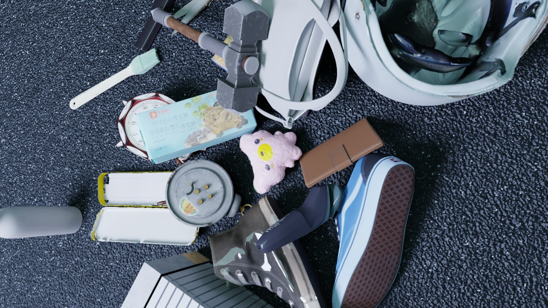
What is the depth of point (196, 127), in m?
0.595
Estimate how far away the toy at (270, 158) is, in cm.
61.3
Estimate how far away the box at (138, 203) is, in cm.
68.3
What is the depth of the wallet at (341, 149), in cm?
57.5
